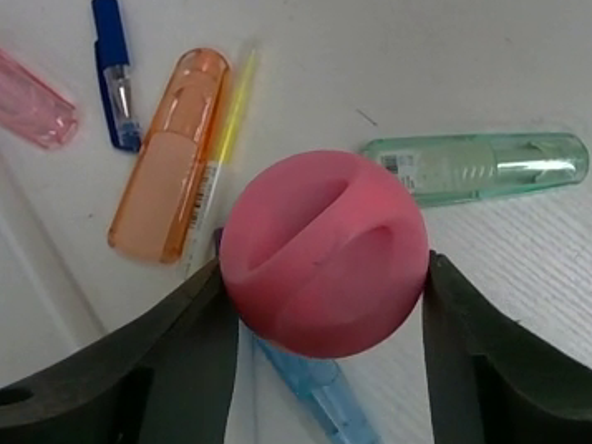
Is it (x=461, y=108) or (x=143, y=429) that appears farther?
(x=461, y=108)

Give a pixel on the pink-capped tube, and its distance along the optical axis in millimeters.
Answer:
(319, 255), 123 millimeters

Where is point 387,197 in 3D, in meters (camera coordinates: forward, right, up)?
(0.127, 0.018, 0.005)

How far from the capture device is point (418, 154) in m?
0.237

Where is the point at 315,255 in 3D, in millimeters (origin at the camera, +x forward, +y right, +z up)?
(123, 4, -6)

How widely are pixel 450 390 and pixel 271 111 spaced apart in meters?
0.173

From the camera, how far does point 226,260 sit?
0.132 m

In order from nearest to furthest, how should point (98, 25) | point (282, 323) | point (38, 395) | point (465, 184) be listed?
point (38, 395)
point (282, 323)
point (465, 184)
point (98, 25)

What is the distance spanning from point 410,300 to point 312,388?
0.114 metres

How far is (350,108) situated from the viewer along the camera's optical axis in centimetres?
25.5

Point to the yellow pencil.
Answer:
(228,139)

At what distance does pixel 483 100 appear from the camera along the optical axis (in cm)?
25.0

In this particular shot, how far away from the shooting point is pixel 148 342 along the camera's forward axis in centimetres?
9.8

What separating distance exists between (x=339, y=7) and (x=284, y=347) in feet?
0.557

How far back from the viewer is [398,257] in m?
0.128

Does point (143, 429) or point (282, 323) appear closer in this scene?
point (143, 429)

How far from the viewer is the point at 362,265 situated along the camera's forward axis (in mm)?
126

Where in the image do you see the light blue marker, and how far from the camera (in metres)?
[319, 405], 0.234 metres

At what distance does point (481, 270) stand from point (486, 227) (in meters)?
0.016

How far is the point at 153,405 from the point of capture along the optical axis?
3.37 inches

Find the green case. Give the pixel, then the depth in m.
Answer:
[476,169], 0.235 m
